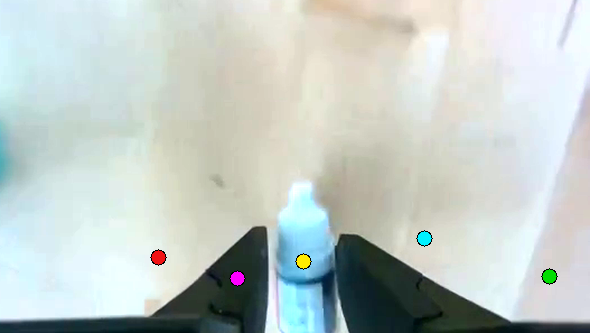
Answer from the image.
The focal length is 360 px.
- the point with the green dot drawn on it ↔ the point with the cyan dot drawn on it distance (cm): 5
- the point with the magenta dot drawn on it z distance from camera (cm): 7
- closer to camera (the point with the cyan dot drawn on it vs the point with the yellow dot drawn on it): point with the yellow dot drawn on it
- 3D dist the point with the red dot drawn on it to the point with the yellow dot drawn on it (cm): 5
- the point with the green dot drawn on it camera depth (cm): 13
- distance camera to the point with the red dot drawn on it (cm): 11
